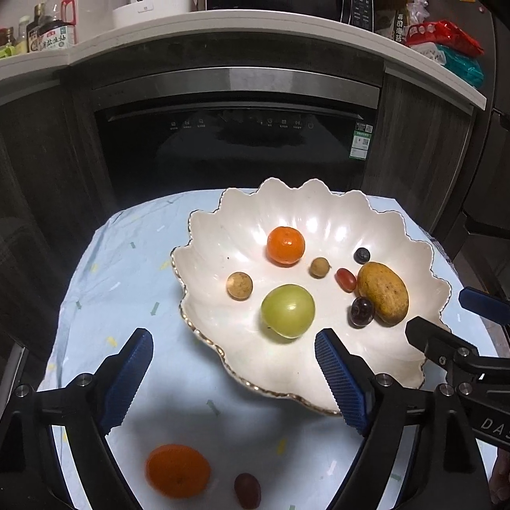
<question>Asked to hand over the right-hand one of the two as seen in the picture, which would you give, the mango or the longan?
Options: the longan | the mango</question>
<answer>the mango</answer>
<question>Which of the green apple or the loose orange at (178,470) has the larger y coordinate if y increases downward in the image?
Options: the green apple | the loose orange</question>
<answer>the loose orange</answer>
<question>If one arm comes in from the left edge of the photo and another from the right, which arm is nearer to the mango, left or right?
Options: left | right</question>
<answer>right</answer>
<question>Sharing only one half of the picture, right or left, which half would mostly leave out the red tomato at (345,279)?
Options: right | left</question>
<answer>left</answer>
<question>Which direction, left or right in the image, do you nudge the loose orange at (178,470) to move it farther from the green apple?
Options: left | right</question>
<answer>left</answer>
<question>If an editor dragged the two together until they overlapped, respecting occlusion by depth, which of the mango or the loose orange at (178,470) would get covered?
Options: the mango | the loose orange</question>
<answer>the mango</answer>
